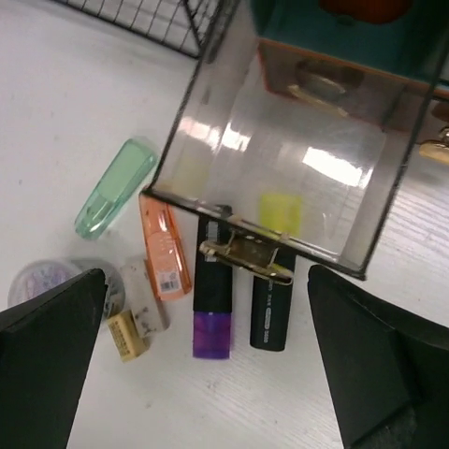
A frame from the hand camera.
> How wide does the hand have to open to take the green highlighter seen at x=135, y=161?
2.6 centimeters.
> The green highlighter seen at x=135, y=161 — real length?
8.5 centimeters.
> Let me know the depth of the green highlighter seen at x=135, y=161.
27.0 centimeters.
